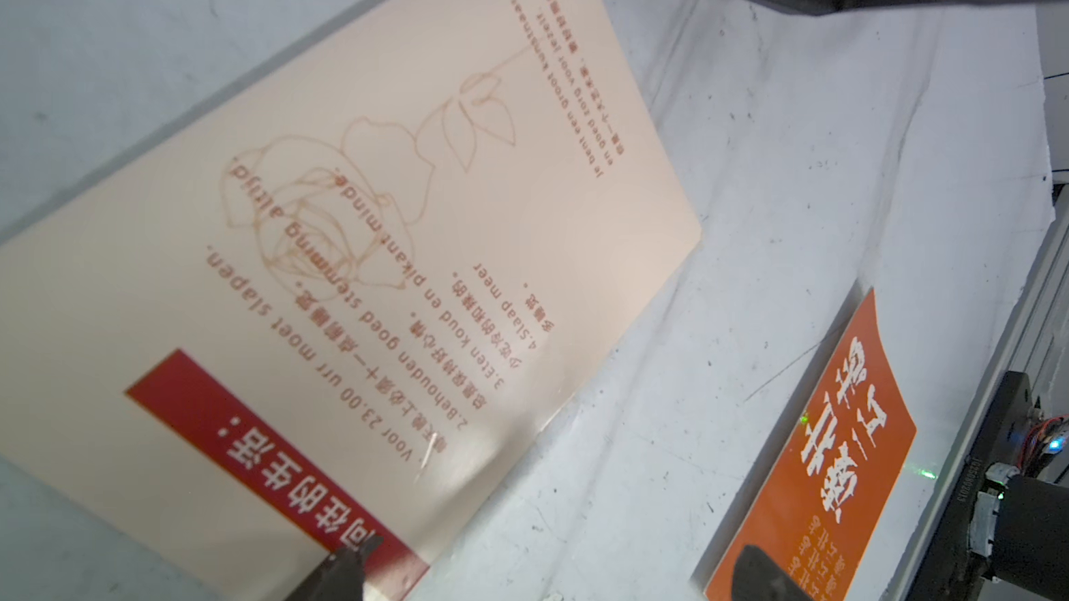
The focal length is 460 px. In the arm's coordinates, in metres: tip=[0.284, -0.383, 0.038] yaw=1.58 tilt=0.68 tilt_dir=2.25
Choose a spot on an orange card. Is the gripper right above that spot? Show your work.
Orange card: at (811, 519)
Going straight down, the gripper lands at: (488, 524)
Offset right in the picture ≈ 0.150 m
Offset up in the picture ≈ -0.040 m
Picture right, in the arm's axes = (cos(yaw), sin(yaw)) = (cos(1.58), sin(1.58)) = (-0.009, 1.000)
Picture up, in the arm's axes = (-sin(yaw), cos(yaw)) = (-1.000, -0.009)
Move = offset right × picture right + offset up × picture up = 0.150 × (-0.009, 1.000) + (-0.040) × (-1.000, -0.009) = (0.039, 0.150) m
Goal = tip + move = (0.284, -0.383) + (0.039, 0.150) = (0.323, -0.233) m
Length of the move = √(0.039² + 0.150²) = 0.155 m
Lined up (within 0.02 m)? 0.155 ≥ 0.02, so no
